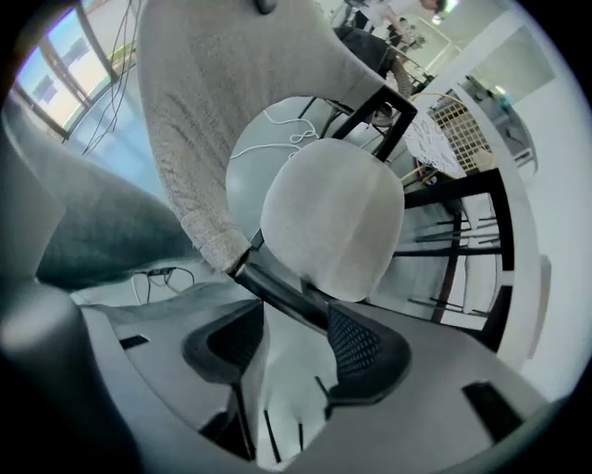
Q1. How far is the surface at (326, 354) away from the surface at (278, 109)? Roughly is fine.
A1. 173 cm

Q2. Can you tell how far the surface at (310, 359) is from the camera? Roughly is fine.
A2. 69 cm

Q3. camera to the surface at (278, 109) distance pls
Roughly is fine.
A3. 85 cm

